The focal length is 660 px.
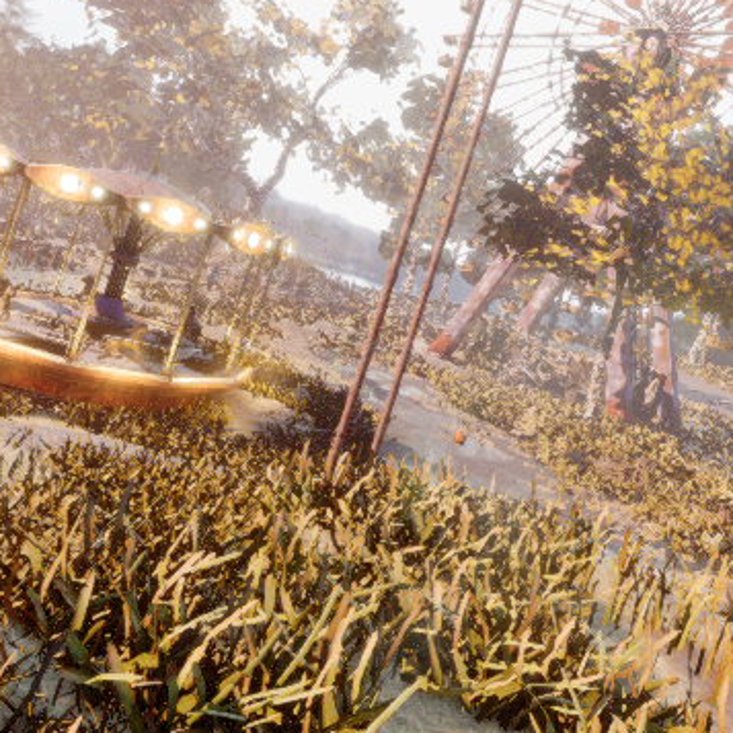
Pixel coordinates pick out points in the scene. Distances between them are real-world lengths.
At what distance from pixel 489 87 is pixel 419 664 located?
966cm

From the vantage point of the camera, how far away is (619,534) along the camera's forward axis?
20543 mm

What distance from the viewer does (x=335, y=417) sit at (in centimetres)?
1892

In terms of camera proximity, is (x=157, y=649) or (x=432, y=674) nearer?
(x=157, y=649)

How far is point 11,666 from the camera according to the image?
214 inches

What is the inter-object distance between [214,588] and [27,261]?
99.8 feet

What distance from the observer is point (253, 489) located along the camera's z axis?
416 inches

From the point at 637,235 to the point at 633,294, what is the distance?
10.7 feet

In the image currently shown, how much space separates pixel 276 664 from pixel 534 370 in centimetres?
4106

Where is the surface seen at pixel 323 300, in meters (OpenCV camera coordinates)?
(-3.91, -6.84, 64.30)

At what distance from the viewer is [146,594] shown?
6750 millimetres

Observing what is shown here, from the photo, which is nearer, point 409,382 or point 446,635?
point 446,635

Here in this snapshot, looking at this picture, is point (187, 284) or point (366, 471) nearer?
point (366, 471)

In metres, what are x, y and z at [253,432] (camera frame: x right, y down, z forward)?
(-2.34, 1.27, 14.79)

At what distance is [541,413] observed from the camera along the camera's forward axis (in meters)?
31.6

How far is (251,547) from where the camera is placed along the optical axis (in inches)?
312

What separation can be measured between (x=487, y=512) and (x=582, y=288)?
50.1 metres

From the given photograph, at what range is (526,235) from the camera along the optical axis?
27684mm

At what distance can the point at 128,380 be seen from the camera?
47.9ft

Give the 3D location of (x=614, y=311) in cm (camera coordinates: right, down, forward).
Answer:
(1224, -284, 3110)

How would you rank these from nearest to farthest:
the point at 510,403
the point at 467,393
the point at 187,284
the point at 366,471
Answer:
the point at 366,471
the point at 510,403
the point at 467,393
the point at 187,284

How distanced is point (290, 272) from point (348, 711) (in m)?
60.7

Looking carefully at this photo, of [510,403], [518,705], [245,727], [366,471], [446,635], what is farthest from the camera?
[510,403]
